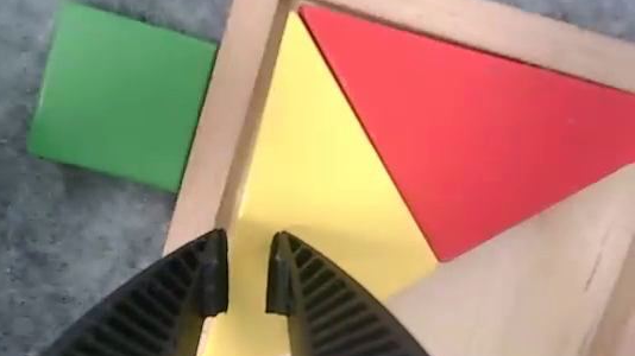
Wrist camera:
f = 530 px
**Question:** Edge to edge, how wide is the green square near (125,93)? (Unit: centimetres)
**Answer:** around 3.5 centimetres

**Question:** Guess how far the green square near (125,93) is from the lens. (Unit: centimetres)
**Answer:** around 12.1 centimetres

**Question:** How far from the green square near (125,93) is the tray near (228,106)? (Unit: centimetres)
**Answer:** around 2.3 centimetres

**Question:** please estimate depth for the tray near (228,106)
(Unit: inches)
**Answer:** around 4.8 inches

